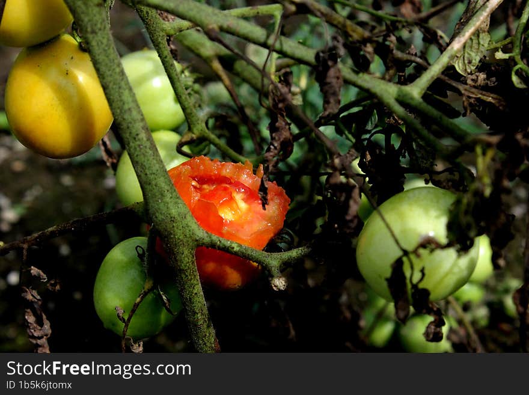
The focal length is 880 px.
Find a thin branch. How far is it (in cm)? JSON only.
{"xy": [178, 82], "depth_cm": 46.7}
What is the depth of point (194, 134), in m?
0.495
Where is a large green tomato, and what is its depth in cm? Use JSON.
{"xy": [409, 234], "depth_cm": 39.2}
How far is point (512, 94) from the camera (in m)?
0.421
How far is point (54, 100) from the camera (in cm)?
42.8
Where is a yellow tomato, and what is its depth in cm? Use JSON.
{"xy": [56, 100], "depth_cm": 42.8}
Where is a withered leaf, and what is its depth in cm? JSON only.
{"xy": [330, 76], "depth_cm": 38.4}
